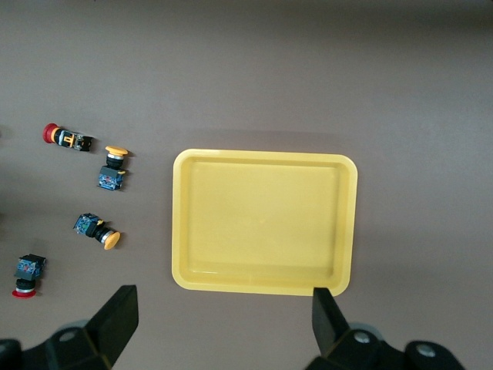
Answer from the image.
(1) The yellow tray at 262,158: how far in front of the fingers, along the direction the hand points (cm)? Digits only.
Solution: 38
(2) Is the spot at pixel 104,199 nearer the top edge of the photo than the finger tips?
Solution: yes
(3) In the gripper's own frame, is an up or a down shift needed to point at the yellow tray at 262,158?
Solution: up
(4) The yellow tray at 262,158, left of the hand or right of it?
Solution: right
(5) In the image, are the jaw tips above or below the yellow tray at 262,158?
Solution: below
